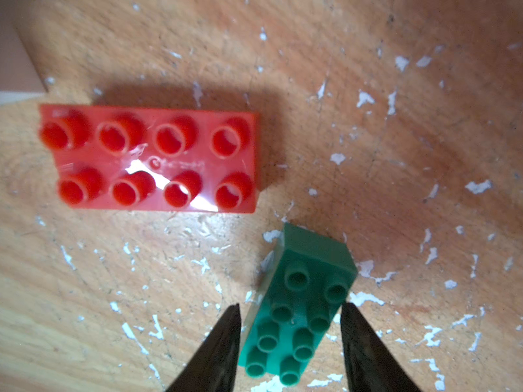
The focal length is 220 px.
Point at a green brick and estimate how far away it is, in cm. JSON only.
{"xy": [311, 272], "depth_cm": 8.4}
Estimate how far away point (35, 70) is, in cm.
7.7
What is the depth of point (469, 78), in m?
0.082
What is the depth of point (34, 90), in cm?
7.8
